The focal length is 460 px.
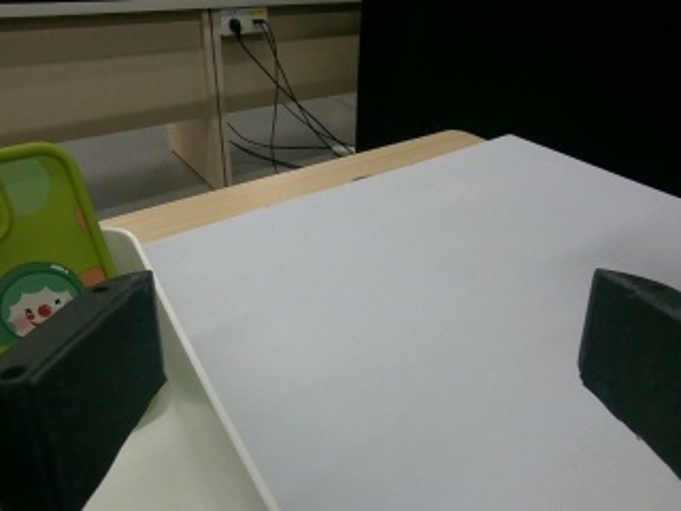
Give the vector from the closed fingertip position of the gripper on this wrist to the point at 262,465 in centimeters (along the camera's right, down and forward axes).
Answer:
(-4.8, 10.1, 12.2)

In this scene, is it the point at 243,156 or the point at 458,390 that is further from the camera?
the point at 243,156

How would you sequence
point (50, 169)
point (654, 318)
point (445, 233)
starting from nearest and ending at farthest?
1. point (654, 318)
2. point (50, 169)
3. point (445, 233)

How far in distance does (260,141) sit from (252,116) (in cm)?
13.3

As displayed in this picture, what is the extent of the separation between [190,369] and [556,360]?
0.245 m

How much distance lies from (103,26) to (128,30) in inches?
2.82

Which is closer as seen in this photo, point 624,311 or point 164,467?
point 624,311

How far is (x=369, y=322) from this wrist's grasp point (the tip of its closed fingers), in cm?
22.2

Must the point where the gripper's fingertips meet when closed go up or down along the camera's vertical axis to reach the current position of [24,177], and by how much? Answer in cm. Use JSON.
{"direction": "up", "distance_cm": 4.3}

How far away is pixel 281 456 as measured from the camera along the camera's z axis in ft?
0.788

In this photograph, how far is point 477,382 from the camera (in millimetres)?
291

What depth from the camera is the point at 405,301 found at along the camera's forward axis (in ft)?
1.156

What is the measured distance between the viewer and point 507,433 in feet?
0.856

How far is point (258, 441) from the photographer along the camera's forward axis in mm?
246

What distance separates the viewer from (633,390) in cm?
8.3

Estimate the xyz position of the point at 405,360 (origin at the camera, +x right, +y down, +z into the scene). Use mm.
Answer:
(42, 69, 302)

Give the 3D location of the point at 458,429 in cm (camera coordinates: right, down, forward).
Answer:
(6.7, 9.8, 26.2)

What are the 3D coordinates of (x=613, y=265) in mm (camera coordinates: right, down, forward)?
(241, 8, 409)

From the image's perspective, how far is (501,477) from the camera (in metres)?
0.238

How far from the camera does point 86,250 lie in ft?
0.750

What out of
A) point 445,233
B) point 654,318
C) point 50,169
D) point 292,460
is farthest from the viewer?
point 445,233

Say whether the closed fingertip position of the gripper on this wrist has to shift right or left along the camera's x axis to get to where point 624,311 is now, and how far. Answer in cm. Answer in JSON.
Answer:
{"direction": "right", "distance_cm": 4.3}

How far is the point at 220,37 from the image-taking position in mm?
1522

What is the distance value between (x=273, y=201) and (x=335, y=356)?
258 mm

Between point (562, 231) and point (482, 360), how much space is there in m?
0.214

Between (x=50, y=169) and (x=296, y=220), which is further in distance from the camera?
(x=296, y=220)

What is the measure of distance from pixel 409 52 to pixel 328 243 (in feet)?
3.884
